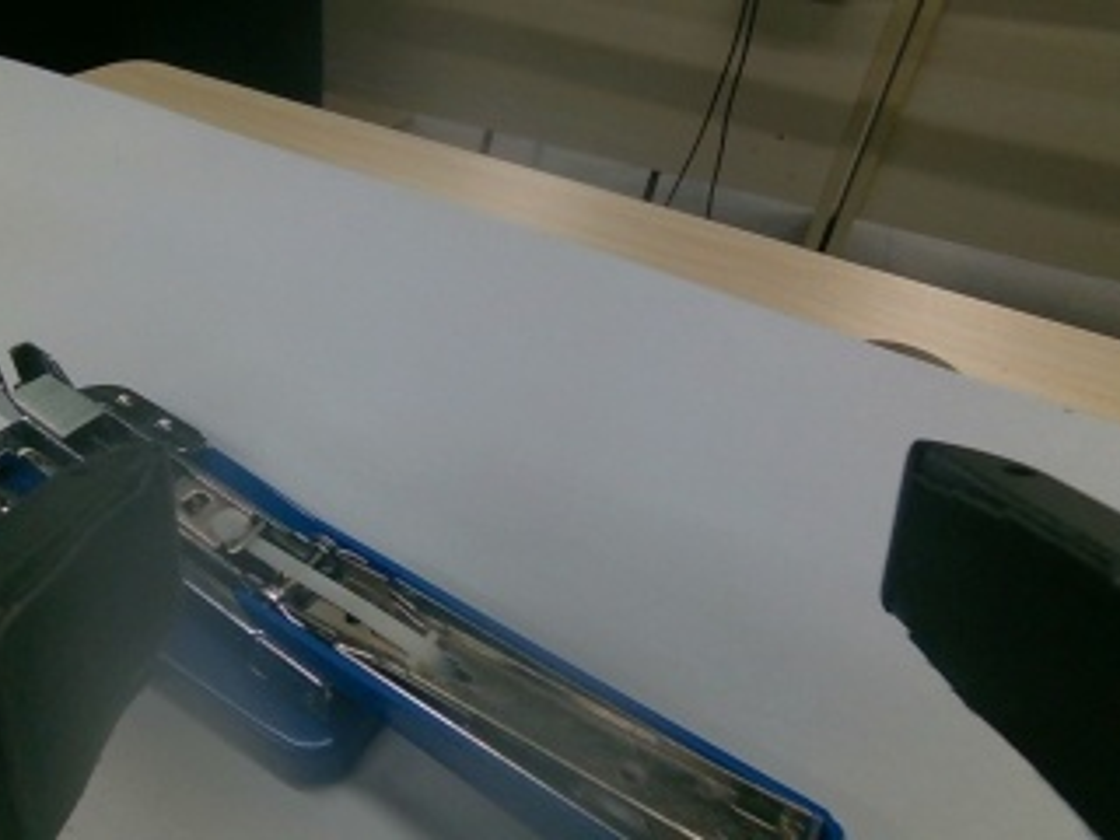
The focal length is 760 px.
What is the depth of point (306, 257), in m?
0.31
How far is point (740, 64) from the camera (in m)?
1.20
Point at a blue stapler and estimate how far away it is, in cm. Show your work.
Position in the image: (323, 649)
Edge pixels: (302, 777), (422, 580)
Size in the image = √((422 − 302)² + (777 − 580)²) = 231 px
Physical size ≈ 4.7 cm
Distance from the camera = focal length × physical size ÷ size in the image = 760 × 4.7 ÷ 231 = 15.5 cm
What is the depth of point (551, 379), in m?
0.26
